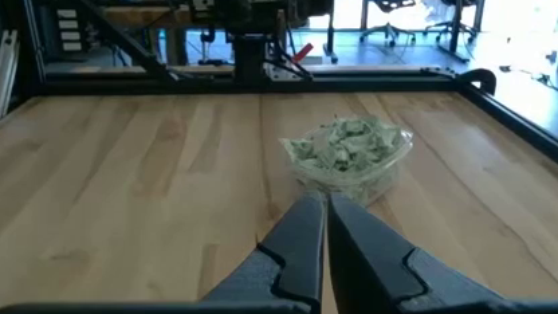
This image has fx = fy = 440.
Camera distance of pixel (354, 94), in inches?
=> 29.2 in or so.
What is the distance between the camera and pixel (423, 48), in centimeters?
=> Approximately 448.8 cm.
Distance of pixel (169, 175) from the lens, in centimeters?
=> I'd estimate 48.2 cm.
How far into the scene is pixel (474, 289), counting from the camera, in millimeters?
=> Looks like 63 mm.
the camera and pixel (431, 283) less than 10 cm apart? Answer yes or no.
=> Yes.
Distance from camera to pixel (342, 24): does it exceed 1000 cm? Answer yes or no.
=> No.
